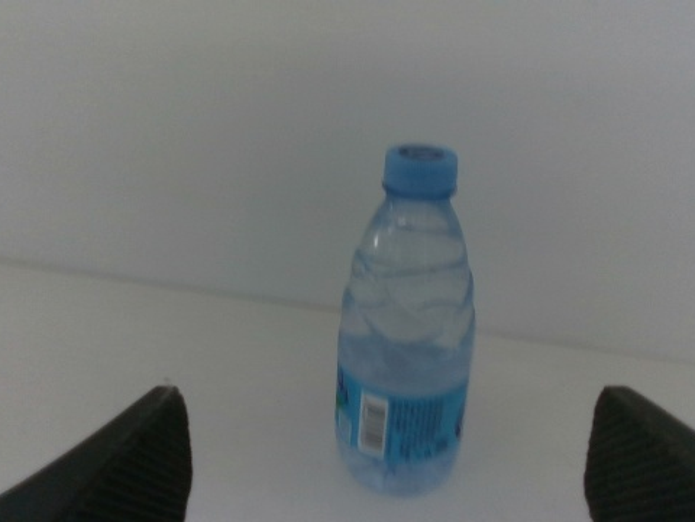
Looking at the image, is the bottle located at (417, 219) situated on the gripper's left or right?
A. right
B. left
A.
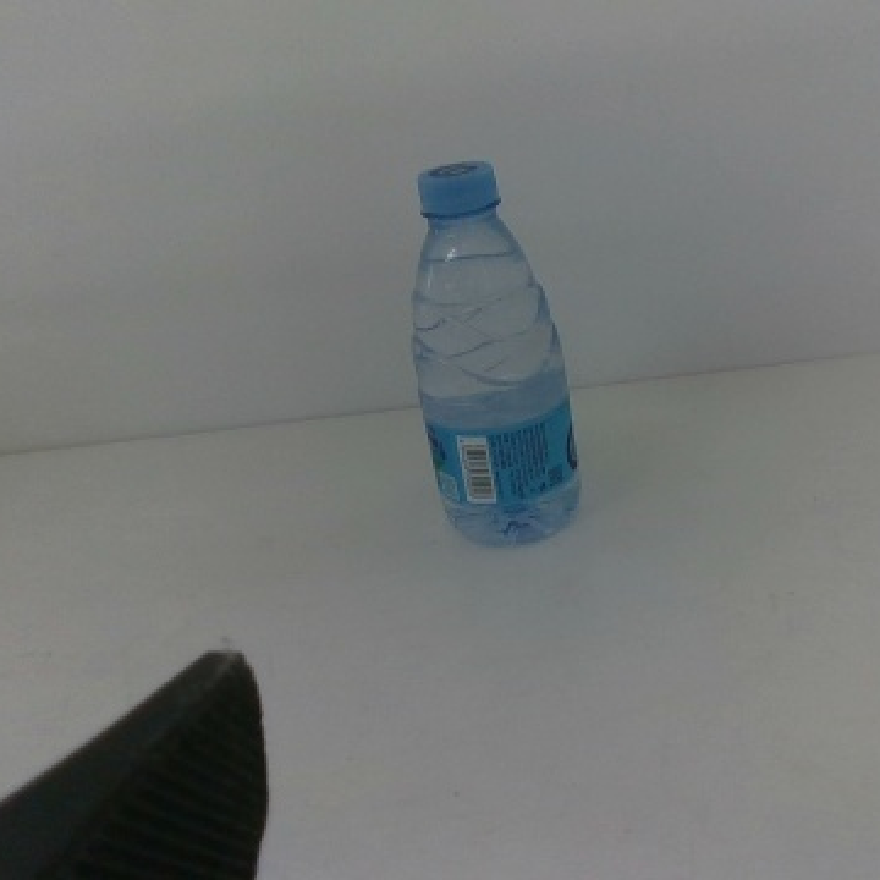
Looking at the image, is the bottle located at (487, 345) situated on the gripper's left or right?
A. right
B. left
B.
